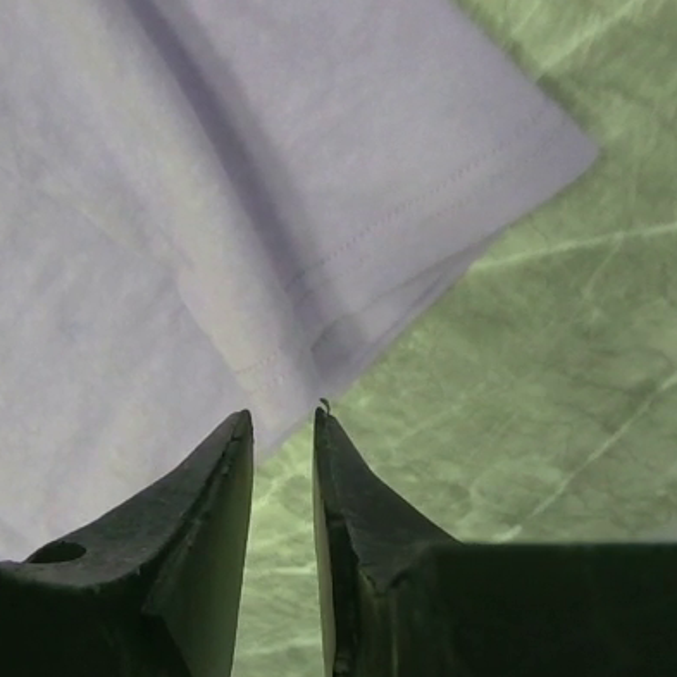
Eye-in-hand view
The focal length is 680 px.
Please estimate the fingertips' distance from the cloth at column 93, row 193. I need it in inches. Digits only.

3.6

